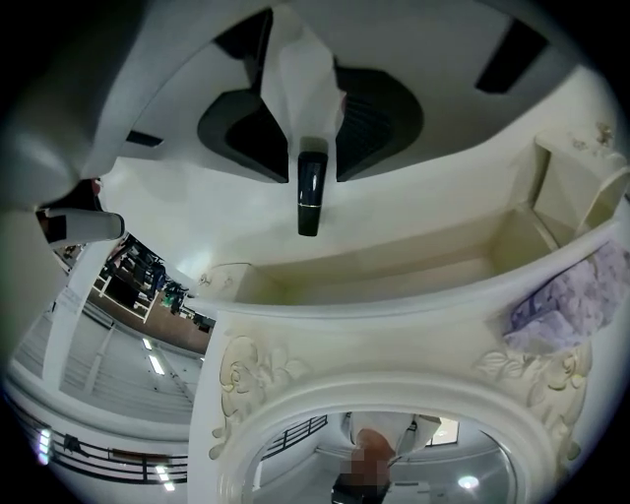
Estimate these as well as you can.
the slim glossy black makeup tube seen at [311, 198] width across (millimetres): 18
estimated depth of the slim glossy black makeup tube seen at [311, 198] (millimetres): 109
